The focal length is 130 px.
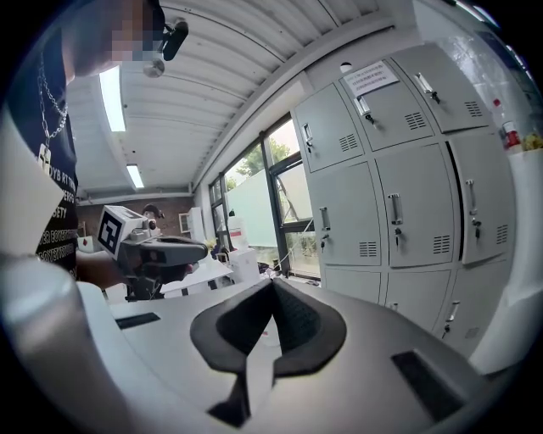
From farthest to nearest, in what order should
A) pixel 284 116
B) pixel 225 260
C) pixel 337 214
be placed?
pixel 225 260 > pixel 284 116 > pixel 337 214

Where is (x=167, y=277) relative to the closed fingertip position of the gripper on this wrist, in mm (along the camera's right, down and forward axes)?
(-189, 61, 78)

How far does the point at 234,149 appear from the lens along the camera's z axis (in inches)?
87.56

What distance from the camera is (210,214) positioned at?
12.291 feet

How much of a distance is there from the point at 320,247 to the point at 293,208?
1.188 m

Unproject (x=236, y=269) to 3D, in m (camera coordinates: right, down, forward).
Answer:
(-0.515, 0.738, 1.678)

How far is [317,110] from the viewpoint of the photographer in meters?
0.524

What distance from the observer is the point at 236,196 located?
271.1 centimetres

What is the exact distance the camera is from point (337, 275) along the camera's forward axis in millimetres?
553

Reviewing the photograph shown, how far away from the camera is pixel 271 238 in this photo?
2.048m

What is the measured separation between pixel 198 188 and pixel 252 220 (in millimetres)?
2736

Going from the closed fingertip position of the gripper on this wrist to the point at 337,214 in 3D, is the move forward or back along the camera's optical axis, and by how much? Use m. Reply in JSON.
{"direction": "forward", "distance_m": 0.426}

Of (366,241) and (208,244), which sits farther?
(208,244)

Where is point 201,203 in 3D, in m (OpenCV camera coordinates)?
(-2.234, -0.392, 3.682)

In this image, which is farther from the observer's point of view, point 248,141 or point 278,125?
point 248,141

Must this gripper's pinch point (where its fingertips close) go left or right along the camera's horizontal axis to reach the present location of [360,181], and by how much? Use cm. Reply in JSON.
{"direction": "right", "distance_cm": 35.6}

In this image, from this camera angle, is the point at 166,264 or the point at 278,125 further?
the point at 278,125

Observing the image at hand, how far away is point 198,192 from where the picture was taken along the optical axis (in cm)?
387.4

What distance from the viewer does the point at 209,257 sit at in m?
1.380

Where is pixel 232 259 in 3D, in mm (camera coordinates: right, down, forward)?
(-581, 615, 1714)

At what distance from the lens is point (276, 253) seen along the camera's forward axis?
2044 mm

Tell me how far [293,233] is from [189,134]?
2475mm

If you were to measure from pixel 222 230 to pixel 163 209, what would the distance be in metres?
2.434

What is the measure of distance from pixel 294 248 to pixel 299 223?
40.9 centimetres

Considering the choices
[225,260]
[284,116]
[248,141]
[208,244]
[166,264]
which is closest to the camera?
[166,264]

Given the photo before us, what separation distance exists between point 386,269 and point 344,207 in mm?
318

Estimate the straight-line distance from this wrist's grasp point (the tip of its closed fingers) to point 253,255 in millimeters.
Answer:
1721
